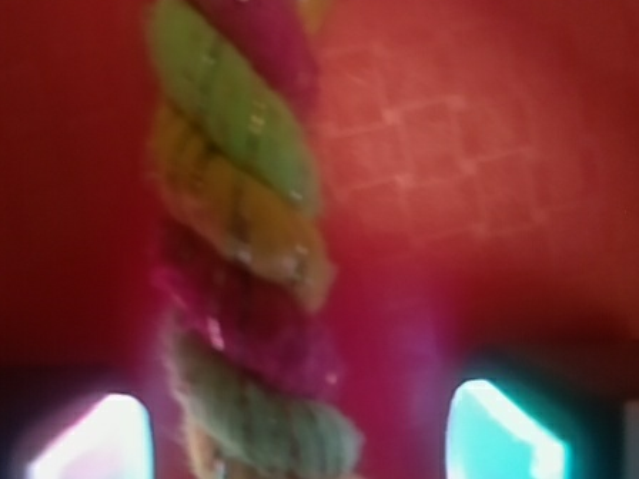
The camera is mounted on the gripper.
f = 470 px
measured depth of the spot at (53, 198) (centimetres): 5.7
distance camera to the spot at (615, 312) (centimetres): 6.7
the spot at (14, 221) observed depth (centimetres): 5.7
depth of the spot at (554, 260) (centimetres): 6.5
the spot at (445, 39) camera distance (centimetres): 5.9
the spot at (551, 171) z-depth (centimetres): 6.3
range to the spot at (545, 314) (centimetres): 6.6
